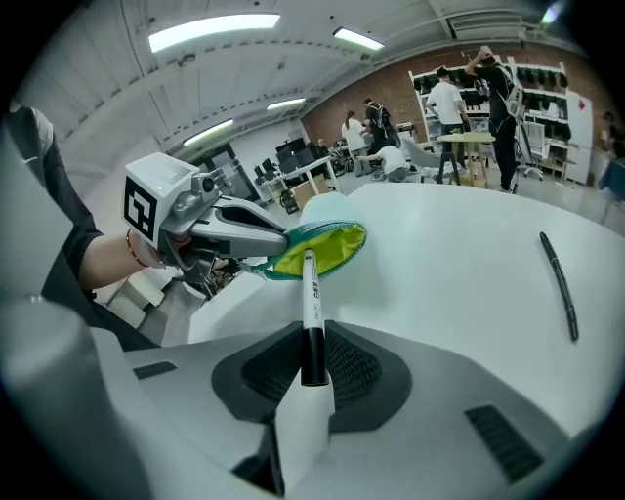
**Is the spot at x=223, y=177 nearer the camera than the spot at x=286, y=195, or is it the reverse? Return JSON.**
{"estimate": "spot at x=286, y=195"}

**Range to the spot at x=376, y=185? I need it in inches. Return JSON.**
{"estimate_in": 15.8}

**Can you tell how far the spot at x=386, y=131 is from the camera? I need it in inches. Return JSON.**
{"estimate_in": 95.9}

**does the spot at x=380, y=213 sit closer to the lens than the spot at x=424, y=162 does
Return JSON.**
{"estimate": true}

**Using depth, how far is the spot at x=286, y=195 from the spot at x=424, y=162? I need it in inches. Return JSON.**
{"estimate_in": 99.8}

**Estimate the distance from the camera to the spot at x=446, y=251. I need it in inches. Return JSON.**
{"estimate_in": 5.9}

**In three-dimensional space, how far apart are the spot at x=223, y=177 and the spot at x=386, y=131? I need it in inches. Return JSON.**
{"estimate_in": 200.8}

